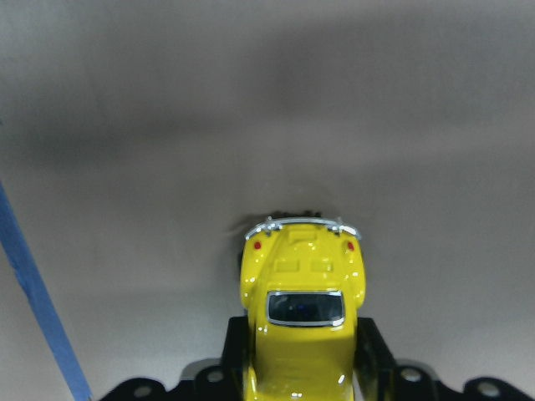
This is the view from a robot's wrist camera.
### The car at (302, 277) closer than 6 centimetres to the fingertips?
yes

